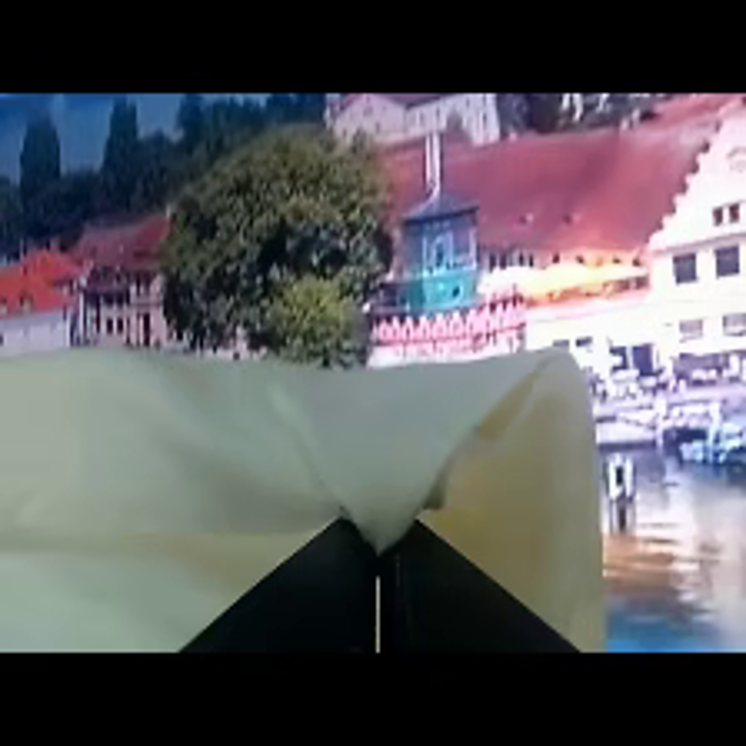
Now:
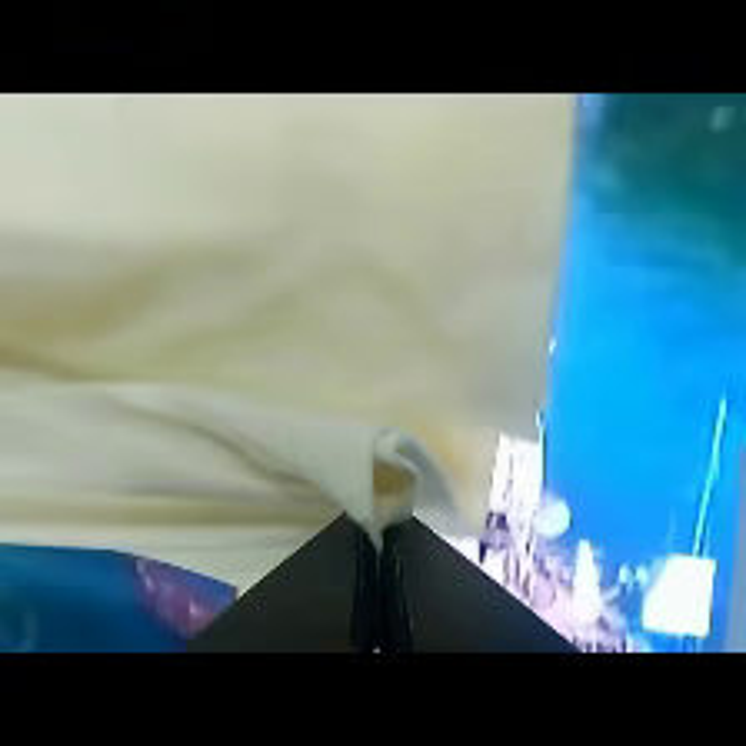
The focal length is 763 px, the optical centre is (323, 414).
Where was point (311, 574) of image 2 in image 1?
on the gripper
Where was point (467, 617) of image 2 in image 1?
on the gripper
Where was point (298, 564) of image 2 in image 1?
on the gripper
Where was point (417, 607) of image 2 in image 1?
on the gripper
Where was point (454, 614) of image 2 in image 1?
on the gripper
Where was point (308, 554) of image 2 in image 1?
on the gripper
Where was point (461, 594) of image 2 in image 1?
on the gripper
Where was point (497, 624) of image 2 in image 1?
on the gripper
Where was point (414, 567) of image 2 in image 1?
on the gripper
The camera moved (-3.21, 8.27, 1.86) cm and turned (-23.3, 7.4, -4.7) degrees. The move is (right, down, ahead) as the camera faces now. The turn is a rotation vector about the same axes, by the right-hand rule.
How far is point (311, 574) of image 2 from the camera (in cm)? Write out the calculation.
Same point in image 1: it moves with the camera, so can't triangulate
Estimated depth ≈ 12.4 cm
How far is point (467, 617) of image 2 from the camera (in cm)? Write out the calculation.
Same point in image 1: it moves with the camera, so can't triangulate
Estimated depth ≈ 11.0 cm
